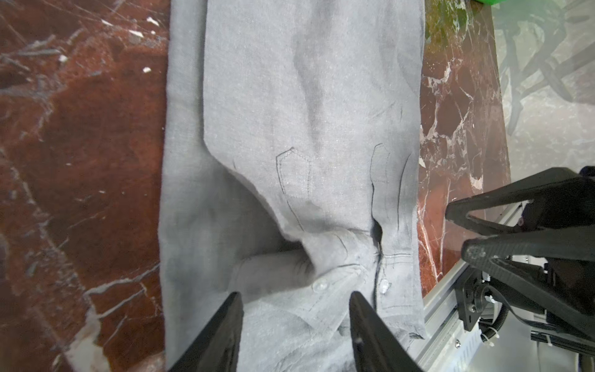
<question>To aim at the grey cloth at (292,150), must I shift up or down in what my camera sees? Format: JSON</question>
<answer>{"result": "up"}</answer>
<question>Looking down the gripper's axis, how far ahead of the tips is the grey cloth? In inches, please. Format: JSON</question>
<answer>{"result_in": 3.2}</answer>
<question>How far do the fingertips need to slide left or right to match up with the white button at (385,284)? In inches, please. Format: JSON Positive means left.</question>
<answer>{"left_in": -3.2}</answer>
